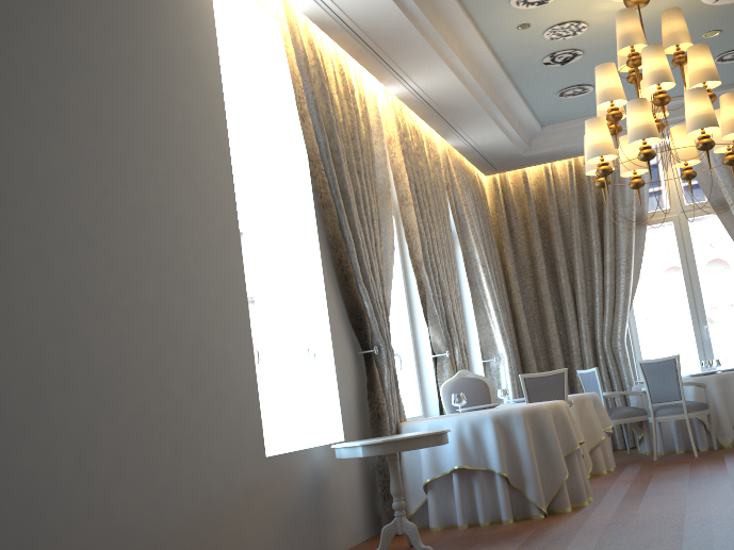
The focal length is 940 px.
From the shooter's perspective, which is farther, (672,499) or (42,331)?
(672,499)

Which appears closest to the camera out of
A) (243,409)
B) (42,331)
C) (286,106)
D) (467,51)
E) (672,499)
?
(42,331)

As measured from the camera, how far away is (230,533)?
532 centimetres

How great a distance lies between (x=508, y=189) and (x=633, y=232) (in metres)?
1.89

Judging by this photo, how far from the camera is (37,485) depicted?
391cm

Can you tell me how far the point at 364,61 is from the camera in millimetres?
8494

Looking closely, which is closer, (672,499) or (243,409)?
(243,409)

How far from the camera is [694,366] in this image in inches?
742

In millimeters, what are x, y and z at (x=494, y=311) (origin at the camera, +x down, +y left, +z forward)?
(457, -1617, 11905)

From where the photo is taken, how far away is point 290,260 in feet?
24.5

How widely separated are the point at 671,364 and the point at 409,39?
4.71 meters

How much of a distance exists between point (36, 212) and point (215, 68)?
7.56 feet

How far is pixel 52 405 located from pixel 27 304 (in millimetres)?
446

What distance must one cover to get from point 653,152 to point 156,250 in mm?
4243

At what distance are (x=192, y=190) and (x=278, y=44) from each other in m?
2.52

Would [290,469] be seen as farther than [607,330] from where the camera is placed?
No

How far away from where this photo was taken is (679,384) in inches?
402

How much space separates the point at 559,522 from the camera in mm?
6660

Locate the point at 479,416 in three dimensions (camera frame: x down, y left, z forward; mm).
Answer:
(1077, -860, 7181)

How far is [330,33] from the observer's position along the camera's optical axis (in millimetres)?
7782

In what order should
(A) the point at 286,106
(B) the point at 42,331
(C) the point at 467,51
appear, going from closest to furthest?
(B) the point at 42,331 < (A) the point at 286,106 < (C) the point at 467,51

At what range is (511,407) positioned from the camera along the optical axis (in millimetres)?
7284

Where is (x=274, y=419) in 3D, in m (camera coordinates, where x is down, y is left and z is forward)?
(1.13, 0.72, 7.39)
